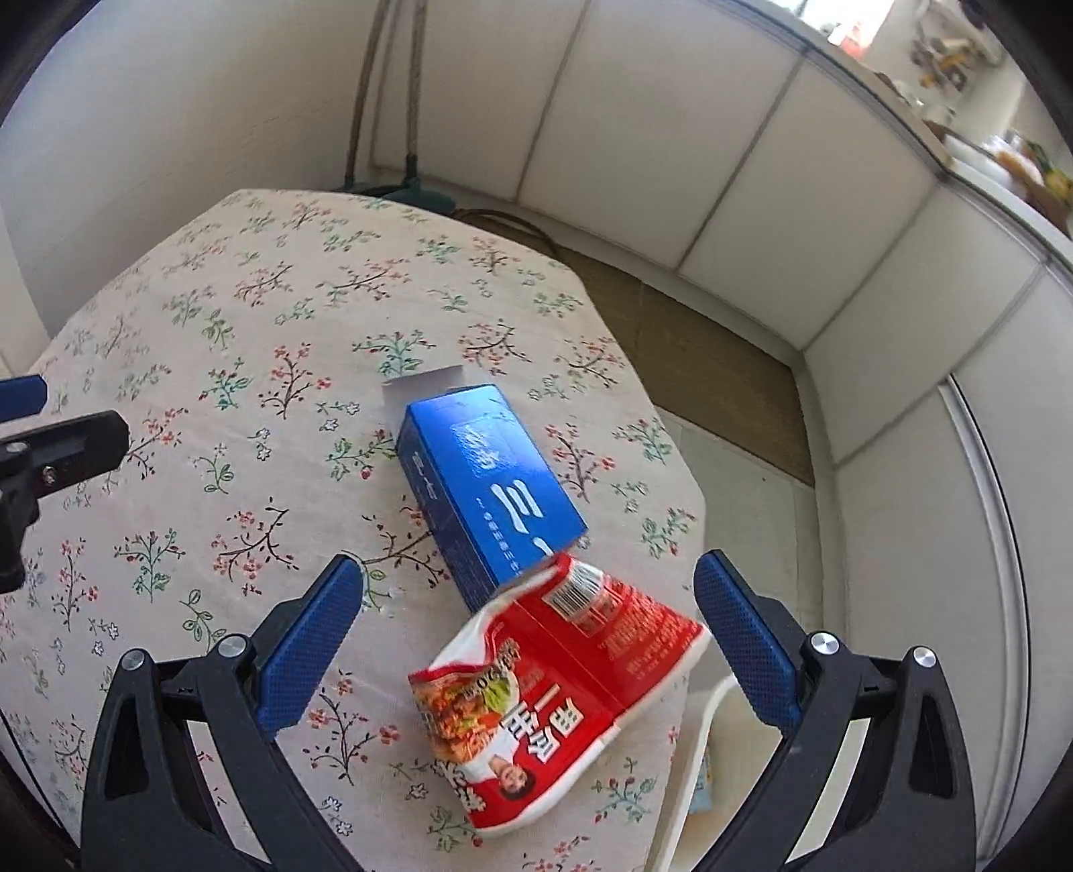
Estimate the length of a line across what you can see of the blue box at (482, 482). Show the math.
Actual span ≈ 7.0 cm
Opposite edges: (425, 517), (537, 449)
Span in the image = sqrt((537 - 425)^2 + (517 - 449)^2) = 131 px
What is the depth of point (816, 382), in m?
0.793
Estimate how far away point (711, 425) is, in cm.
73.4
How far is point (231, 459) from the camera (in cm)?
20.2
